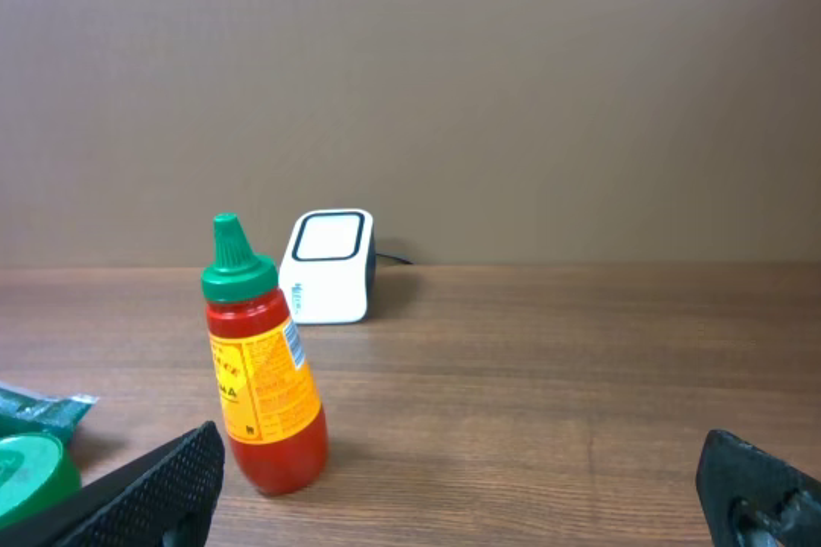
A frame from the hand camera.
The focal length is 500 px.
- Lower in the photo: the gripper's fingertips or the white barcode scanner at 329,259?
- The gripper's fingertips are lower in the photo.
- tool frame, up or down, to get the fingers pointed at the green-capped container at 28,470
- For pointing at the green-capped container at 28,470, the required vertical shift in gripper coordinates is down.
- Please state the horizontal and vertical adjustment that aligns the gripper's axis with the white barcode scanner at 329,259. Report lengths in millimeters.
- To line the gripper up with the white barcode scanner at 329,259 in its own frame, it should move 140 millimeters left and 130 millimeters down.
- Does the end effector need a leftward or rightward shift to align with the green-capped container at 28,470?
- Relative to the end effector, the green-capped container at 28,470 falls on the left.
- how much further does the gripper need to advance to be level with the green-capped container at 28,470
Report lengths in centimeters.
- The approach-axis offset between the TCP and the green-capped container at 28,470 is 10.3 centimeters.
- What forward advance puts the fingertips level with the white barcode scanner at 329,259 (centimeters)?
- Only counting the approach direction, the white barcode scanner at 329,259 is forward of the fingertip plane by 40.1 centimeters.
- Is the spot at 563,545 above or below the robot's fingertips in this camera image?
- In the camera image, the spot at 563,545 is below the robot's fingertips.
